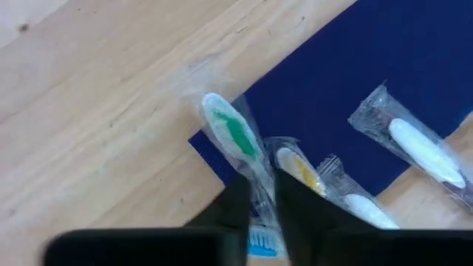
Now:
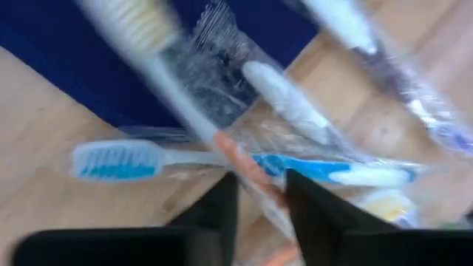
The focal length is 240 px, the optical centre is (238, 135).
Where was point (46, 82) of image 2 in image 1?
[223, 184]
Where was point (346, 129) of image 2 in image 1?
hidden
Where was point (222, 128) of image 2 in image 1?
hidden
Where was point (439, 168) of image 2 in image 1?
out of view
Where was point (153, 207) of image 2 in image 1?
out of view
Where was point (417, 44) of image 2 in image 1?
out of view
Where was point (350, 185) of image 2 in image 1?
out of view
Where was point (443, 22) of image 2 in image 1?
out of view
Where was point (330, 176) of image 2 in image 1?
out of view
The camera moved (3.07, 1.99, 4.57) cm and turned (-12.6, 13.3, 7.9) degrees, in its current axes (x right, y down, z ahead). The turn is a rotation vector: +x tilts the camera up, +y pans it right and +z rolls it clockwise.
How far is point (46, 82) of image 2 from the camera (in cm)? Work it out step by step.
Same point in image 1: (223, 184)
Lens distortion: small
Corrected for the turn = (223, 184) rotated by (12.6, -13.3, -7.9) degrees = (170, 137)
Disparity in x = 170 - 46 = 124 px
Pixels from centre = 170 - 238 = -68 px
Depth = (focal length * move right - pixels from centre * move ahead) / disparity = (240 * 3.07 - (-68) * 4.57) / 124 = (736.8 - (-310.76)) / 124 = 1047.56 / 124 = 8.4 cm
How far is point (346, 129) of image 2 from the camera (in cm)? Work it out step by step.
Same point in image 1: hidden, so can't triangulate
Depth: about 14.1 cm
